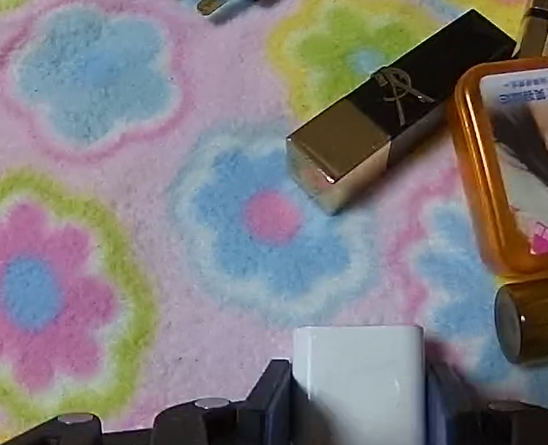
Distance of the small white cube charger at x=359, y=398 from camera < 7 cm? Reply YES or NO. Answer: NO.
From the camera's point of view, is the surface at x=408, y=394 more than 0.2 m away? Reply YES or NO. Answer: NO.
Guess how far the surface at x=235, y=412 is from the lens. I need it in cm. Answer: Roughly 10.8 cm.
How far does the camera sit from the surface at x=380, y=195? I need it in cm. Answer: Roughly 17.8 cm.
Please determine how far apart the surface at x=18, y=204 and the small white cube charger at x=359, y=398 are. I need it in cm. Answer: Roughly 11.7 cm.
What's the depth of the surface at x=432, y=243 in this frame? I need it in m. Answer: Roughly 0.171 m.
